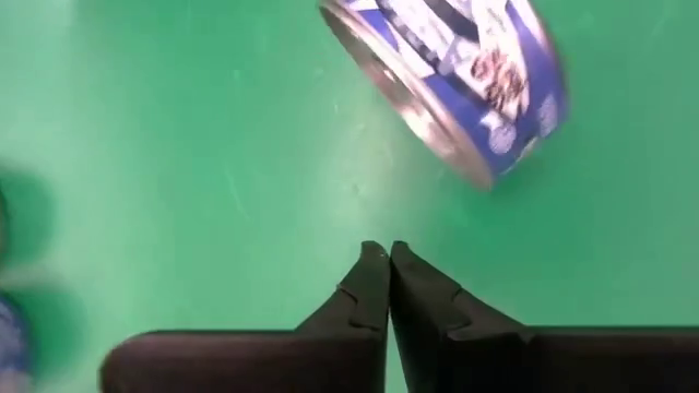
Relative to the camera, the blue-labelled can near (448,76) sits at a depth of 3.7 in.
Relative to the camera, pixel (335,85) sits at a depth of 7.0 in.
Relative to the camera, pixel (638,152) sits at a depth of 5.6 in.
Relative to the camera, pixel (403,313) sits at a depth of 3.2 in.
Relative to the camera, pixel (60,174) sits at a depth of 9.2 in.
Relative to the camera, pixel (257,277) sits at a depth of 7.6 in.
